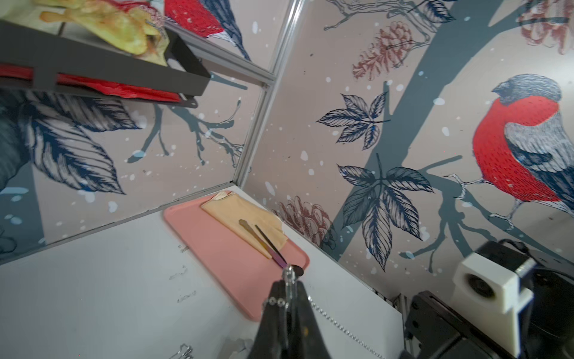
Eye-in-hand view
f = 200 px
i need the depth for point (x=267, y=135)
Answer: 80.8 cm
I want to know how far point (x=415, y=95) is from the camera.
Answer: 56.1 cm
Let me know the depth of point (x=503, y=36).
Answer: 46.6 cm
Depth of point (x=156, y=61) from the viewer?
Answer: 28.1 cm
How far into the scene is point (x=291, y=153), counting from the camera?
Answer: 77.2 cm
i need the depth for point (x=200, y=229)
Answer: 56.1 cm
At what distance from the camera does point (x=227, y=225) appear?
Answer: 60.8 cm
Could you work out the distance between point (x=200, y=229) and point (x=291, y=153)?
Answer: 40.2 cm
